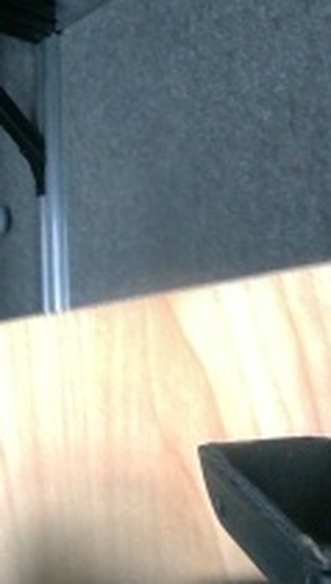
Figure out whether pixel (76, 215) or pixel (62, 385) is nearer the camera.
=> pixel (62, 385)
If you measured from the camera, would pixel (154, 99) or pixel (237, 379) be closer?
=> pixel (237, 379)
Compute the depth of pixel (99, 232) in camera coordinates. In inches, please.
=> 46.9 in
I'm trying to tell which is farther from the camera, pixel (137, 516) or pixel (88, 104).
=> pixel (88, 104)
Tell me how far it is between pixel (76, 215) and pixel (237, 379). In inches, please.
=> 44.4 in
